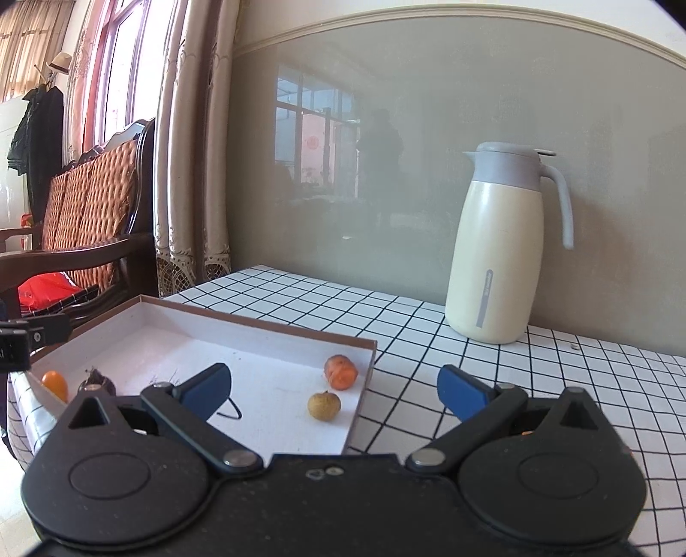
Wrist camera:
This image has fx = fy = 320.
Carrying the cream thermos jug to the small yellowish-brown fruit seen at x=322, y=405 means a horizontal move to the left in the frame.
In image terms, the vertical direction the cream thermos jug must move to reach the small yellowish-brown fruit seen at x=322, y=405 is down.
